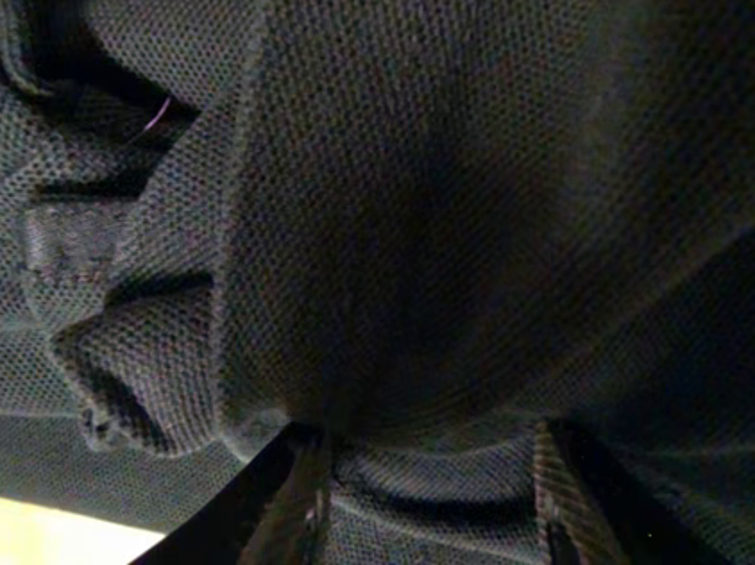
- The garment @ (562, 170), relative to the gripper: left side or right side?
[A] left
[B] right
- B
